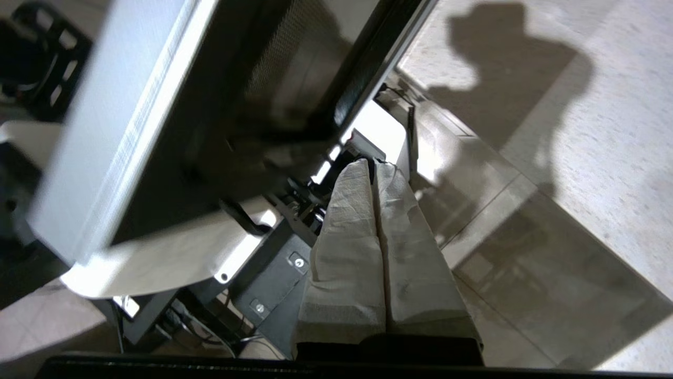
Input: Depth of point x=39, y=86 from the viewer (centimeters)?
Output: 46.7 cm.
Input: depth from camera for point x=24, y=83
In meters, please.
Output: 0.460 m.
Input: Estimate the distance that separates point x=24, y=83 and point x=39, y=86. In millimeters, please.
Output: 15 mm.
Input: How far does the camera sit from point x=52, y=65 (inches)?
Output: 18.3 in.
